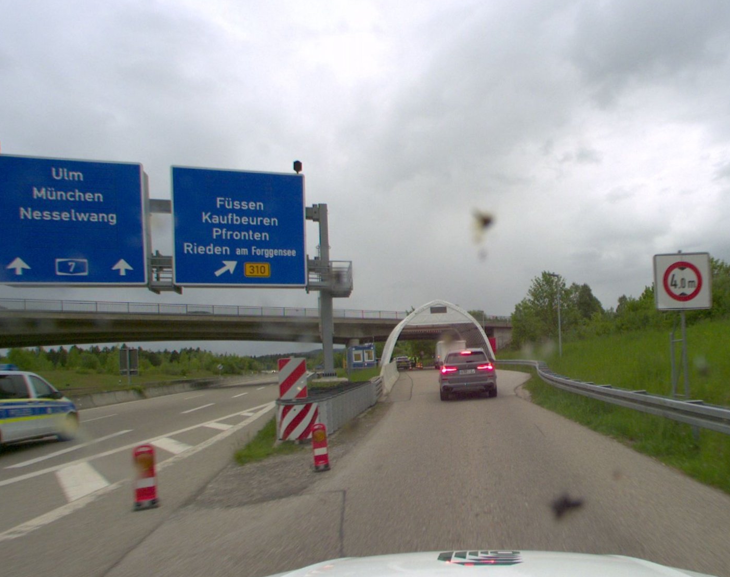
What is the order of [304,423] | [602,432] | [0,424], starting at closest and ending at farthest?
[602,432] → [304,423] → [0,424]

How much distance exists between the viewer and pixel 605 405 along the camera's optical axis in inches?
399

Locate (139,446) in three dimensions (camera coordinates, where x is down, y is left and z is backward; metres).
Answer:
(3.64, 5.02, -12.59)

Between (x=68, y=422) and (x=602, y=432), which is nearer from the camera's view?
(x=602, y=432)

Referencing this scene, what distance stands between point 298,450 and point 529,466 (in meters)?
3.49

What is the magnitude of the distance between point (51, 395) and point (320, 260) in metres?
13.1

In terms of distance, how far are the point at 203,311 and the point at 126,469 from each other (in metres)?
49.7

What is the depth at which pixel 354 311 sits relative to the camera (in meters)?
65.3

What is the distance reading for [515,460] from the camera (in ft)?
21.9

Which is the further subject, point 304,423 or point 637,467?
point 304,423

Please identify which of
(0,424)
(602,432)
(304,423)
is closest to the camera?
(602,432)

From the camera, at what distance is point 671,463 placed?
5599 mm

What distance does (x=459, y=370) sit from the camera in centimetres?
1604

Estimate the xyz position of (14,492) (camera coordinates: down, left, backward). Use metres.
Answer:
(2.95, 4.90, -8.17)

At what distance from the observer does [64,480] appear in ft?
28.8

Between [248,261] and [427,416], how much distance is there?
13.2m

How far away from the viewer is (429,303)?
4890 centimetres

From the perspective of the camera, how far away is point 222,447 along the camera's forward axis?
1106 cm

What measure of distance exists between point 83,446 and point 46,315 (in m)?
43.5

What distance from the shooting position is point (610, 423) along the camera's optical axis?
27.8 ft

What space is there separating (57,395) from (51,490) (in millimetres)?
7308

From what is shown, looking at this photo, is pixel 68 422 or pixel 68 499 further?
pixel 68 422

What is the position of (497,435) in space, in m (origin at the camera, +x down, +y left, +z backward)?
(2.72, -2.52, -9.04)
